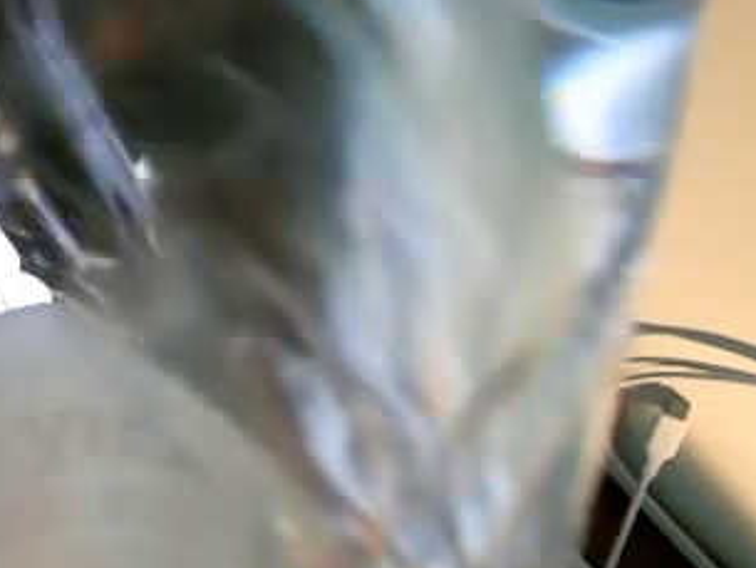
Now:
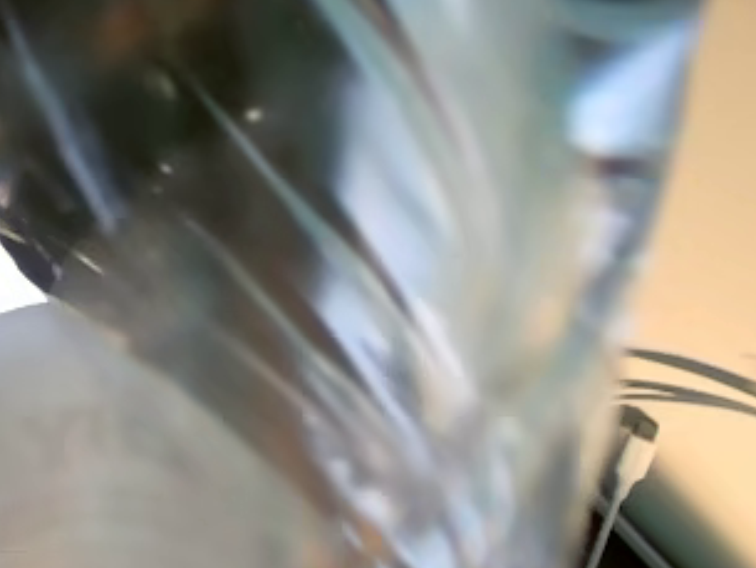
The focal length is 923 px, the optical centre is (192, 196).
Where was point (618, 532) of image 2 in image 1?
[645, 511]
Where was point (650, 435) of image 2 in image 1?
[682, 413]
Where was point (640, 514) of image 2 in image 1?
[668, 493]
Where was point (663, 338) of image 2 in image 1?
[698, 316]
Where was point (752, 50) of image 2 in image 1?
out of view
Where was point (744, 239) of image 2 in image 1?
out of view
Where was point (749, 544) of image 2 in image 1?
out of view
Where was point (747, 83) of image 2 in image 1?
out of view
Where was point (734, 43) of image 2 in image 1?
out of view
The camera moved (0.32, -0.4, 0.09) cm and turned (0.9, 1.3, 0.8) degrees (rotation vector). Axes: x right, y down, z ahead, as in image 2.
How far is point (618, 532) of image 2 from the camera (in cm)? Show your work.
Match in image 1: (645, 511)
Lens distortion: too large to triangulate
Estimated depth ≈ 31.3 cm
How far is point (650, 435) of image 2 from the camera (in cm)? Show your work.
Match in image 1: (682, 413)
Lens distortion: too large to triangulate
Estimated depth ≈ 27.7 cm
